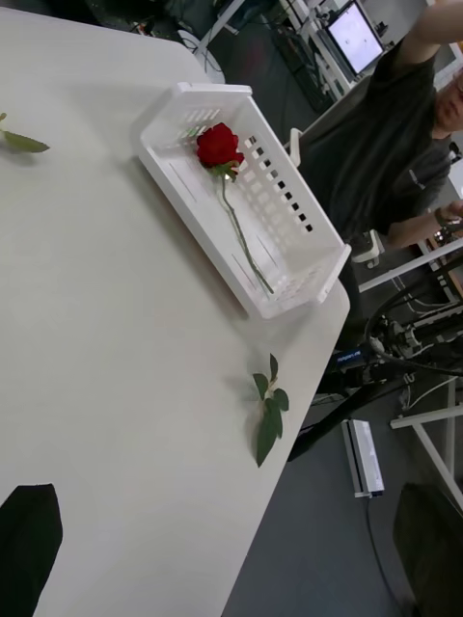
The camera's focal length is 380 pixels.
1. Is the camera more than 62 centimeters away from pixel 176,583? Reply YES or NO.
NO
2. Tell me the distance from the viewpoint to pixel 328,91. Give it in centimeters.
428.9 centimeters
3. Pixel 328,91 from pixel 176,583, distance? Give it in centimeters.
494.4 centimeters
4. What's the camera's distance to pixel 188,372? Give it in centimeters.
47.9 centimeters
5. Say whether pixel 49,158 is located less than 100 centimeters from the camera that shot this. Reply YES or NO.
YES
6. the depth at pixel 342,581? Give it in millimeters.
1731 millimeters
